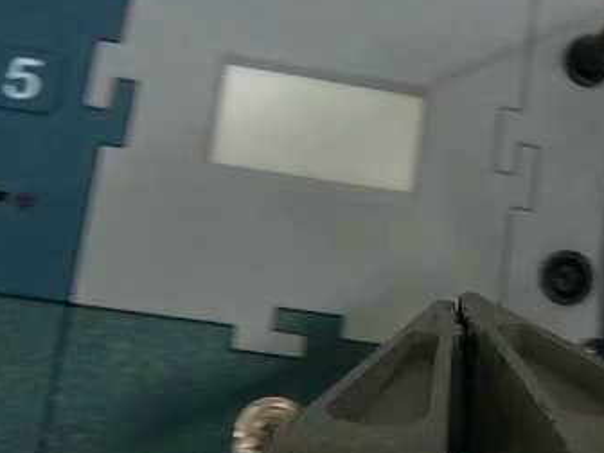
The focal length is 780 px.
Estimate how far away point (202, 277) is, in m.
0.17
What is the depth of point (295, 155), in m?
0.18
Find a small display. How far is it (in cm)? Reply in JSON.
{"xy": [317, 128], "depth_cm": 18.4}
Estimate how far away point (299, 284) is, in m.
0.18
